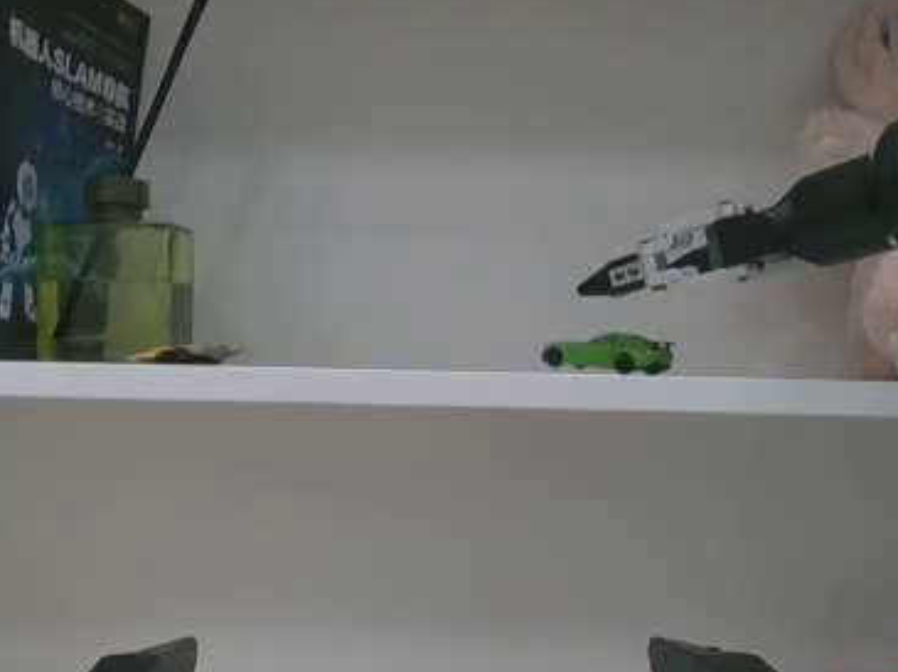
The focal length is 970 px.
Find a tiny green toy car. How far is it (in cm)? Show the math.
Location: (626, 353)
Edge pixels: (542, 353), (670, 353)
Span in the image = 670 - 542 = 128 px
Real span ≈ 7.9 cm
Distance = focal length * real span / span in the image = 970 * 7.9 / 128 = 59.9 cm
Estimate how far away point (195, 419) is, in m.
0.745
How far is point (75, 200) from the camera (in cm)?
65.4
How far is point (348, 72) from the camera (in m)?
0.725
